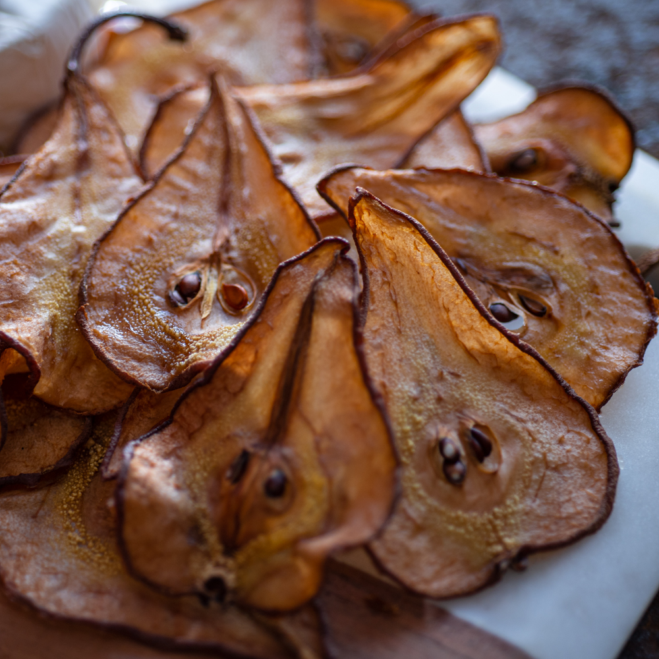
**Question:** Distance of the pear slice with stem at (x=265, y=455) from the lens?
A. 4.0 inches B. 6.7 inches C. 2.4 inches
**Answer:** B

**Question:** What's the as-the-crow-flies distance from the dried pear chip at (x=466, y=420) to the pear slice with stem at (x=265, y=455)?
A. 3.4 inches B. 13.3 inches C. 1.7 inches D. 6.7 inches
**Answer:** C

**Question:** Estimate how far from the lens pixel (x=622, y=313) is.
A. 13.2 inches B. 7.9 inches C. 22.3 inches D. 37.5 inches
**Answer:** B

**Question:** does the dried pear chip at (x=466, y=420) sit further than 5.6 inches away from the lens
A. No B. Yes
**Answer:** B

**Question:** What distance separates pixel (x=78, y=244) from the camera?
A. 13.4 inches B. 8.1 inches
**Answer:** B

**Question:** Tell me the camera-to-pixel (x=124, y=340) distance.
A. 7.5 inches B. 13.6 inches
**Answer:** A

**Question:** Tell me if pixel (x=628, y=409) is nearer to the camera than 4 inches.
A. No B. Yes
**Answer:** A

